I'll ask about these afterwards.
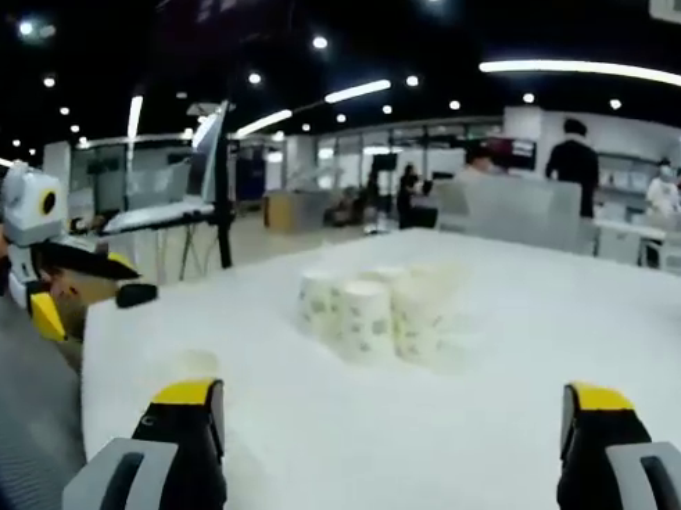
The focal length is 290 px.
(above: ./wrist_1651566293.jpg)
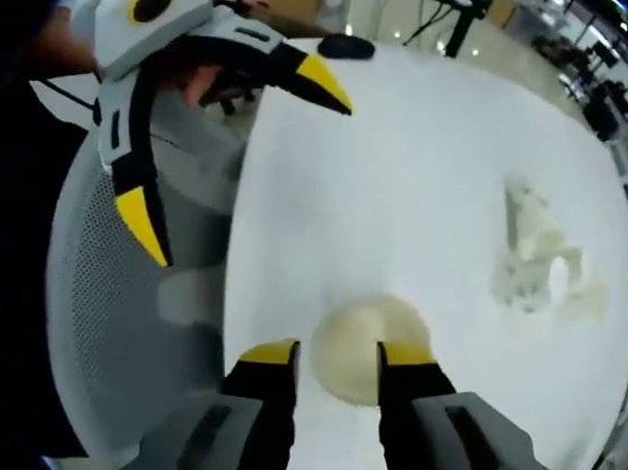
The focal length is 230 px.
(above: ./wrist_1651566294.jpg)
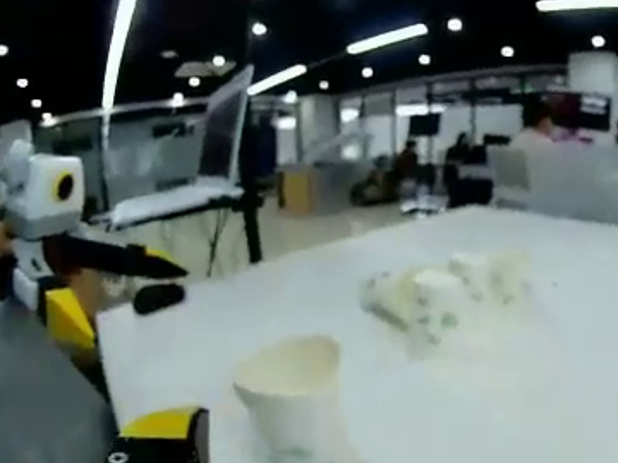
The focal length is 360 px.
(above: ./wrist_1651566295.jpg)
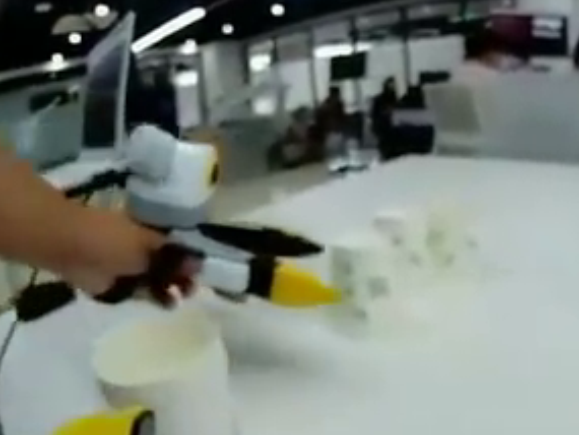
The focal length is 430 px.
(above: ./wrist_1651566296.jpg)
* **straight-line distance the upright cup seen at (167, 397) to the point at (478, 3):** 5.7 m
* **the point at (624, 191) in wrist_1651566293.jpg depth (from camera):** 2.8 m
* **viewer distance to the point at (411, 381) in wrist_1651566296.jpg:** 0.3 m
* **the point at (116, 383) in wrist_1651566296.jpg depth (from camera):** 0.2 m
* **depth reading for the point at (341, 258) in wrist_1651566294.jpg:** 0.2 m
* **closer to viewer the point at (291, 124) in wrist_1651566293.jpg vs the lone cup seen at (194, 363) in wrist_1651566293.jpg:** The lone cup seen at (194, 363) in wrist_1651566293.jpg
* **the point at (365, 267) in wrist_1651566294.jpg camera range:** 0.2 m
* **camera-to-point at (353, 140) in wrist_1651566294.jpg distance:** 0.3 m
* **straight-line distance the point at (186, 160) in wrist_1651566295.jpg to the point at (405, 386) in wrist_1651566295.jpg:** 6.4 m
